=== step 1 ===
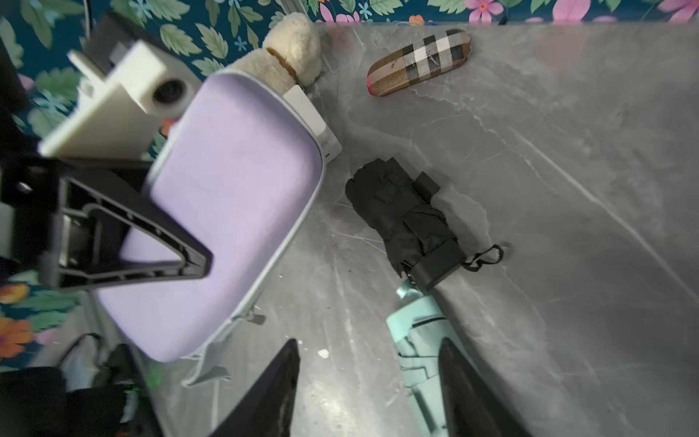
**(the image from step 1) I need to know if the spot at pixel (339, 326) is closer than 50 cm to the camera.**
yep

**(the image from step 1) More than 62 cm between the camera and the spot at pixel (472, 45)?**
nope

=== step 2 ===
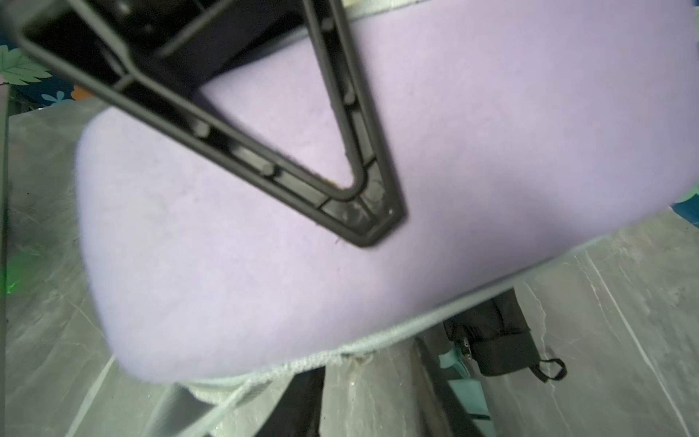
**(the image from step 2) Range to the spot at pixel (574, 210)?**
approximately 7.4 cm

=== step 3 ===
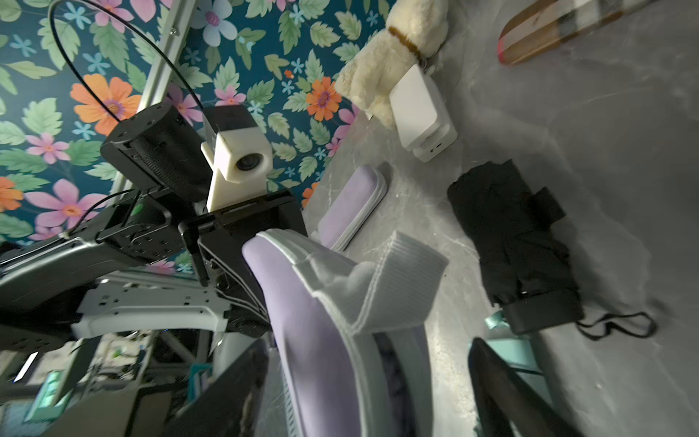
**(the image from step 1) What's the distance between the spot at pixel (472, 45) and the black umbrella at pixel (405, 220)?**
approximately 31.4 cm

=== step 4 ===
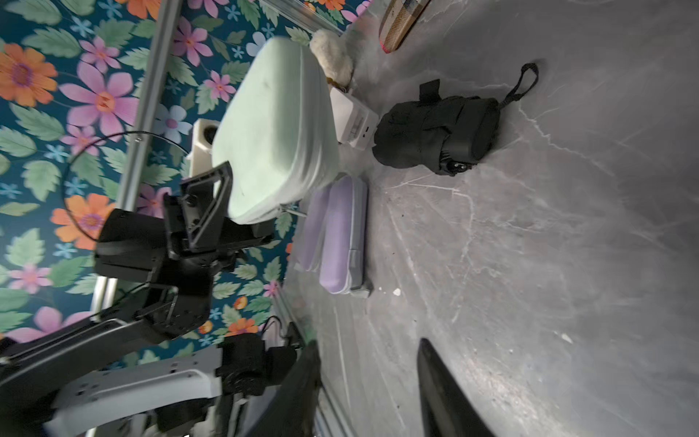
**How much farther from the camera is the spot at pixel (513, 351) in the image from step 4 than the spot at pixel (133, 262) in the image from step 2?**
12.4 cm

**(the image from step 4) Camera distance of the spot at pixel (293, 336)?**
approximately 54.8 cm

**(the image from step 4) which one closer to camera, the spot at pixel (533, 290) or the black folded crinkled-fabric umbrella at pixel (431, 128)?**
the spot at pixel (533, 290)

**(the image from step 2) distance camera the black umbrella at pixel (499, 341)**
approximately 19.5 cm

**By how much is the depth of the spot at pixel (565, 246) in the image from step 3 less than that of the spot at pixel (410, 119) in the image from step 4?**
7.3 cm

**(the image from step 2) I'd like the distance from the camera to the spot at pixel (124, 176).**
approximately 7.0 cm

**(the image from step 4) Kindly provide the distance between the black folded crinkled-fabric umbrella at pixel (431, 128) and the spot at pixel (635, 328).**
approximately 20.0 cm

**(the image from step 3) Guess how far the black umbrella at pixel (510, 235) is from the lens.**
approximately 22.8 cm

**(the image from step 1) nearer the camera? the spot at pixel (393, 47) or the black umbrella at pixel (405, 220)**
the black umbrella at pixel (405, 220)

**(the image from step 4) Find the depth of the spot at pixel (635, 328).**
approximately 14.3 cm

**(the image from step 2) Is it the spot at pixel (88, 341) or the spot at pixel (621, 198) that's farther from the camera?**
the spot at pixel (88, 341)

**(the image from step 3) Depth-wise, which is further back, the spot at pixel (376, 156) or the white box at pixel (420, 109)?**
the spot at pixel (376, 156)

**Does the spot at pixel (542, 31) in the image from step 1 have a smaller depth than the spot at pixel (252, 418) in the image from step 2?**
nope

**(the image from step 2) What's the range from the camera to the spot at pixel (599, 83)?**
approximately 7.7 cm

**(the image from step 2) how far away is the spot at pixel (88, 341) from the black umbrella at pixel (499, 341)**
approximately 34.6 cm

